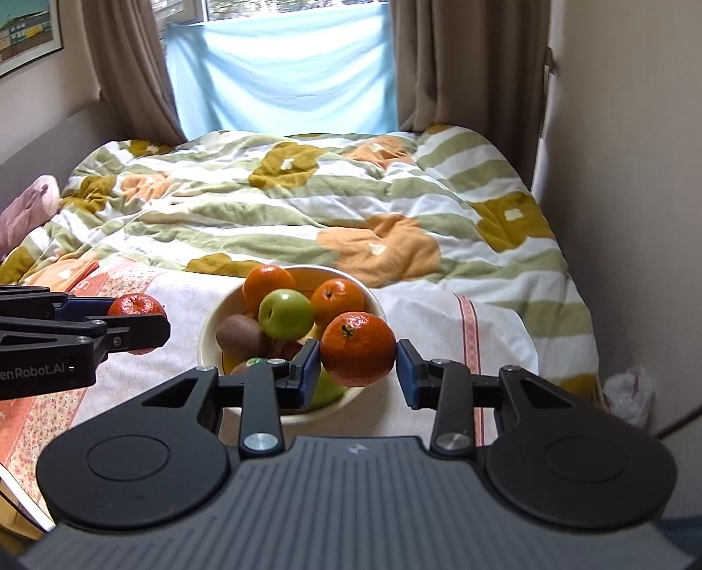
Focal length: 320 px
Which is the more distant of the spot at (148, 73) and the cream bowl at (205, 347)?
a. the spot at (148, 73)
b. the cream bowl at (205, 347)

a. the spot at (148, 73)

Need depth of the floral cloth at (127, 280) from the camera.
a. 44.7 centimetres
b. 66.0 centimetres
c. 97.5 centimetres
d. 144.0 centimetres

a. 44.7 centimetres

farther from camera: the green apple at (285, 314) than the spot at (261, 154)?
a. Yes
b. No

b. No

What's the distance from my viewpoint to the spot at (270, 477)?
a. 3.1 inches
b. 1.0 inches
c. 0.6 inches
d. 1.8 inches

d. 1.8 inches

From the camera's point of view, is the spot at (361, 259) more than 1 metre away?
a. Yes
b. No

b. No

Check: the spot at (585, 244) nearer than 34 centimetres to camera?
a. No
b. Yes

a. No

